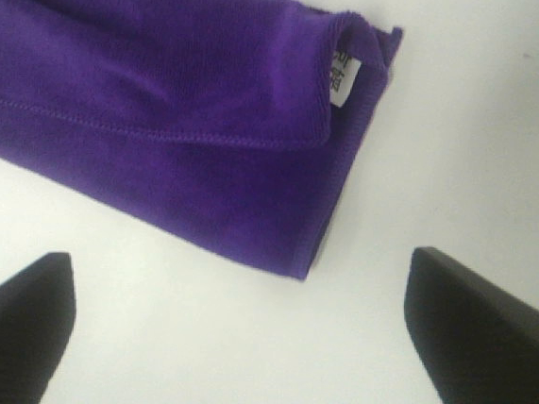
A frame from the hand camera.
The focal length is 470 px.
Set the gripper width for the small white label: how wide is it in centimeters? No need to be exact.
1 centimetre
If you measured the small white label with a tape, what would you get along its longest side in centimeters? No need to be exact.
2 centimetres
